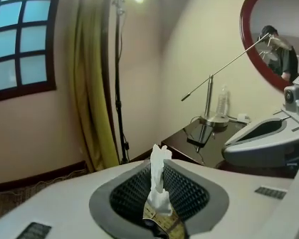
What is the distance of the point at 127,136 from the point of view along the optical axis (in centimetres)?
109.4

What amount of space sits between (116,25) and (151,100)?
0.793 metres

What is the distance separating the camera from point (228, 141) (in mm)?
124

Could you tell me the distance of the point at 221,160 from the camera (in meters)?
0.333

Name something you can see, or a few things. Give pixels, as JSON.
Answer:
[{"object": "white tissue", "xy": [159, 178]}]

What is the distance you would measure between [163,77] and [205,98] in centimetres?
48.8

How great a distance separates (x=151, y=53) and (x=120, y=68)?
36.5 centimetres

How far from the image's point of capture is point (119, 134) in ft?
3.213

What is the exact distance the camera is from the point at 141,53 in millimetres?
878

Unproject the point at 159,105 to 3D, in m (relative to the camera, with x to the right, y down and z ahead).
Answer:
(0.110, -0.160, 1.225)

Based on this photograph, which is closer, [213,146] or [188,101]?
[213,146]

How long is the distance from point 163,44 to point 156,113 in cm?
76.6

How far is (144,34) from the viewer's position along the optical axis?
32.31 inches

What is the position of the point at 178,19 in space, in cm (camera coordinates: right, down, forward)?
(26.4, -91.5, 71.8)

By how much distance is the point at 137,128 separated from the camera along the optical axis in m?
1.151

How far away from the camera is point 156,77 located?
107.7cm

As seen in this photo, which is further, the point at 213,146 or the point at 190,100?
the point at 190,100

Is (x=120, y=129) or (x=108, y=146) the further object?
(x=108, y=146)
